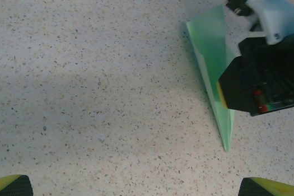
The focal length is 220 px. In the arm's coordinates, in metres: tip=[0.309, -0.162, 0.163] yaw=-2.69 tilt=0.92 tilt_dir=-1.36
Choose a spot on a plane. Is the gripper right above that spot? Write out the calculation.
Plane: at (211, 62)
Spot straight below the gripper: (92, 194)
Offset right in the picture ~ 0.154 m
Offset up in the picture ~ 0.180 m
Picture right, in the arm's axes = (cos(yaw), sin(yaw)) = (cos(-2.69), sin(-2.69)) = (-0.900, -0.436)
Picture up, in the arm's axes = (-sin(yaw), cos(yaw)) = (0.436, -0.900)
Move = offset right * picture right + offset up * picture up = 0.154 * (-0.900, -0.436) + 0.180 * (0.436, -0.900) = (-0.060, -0.229) m
Target = tip + move = (0.309, -0.162) + (-0.060, -0.229) = (0.249, -0.391) m
Distance to move = sqrt((-0.060)**2 + (-0.229)**2) = 0.237 m
Lined up (within 0.02 m)? 0.237 >= 0.02, so no
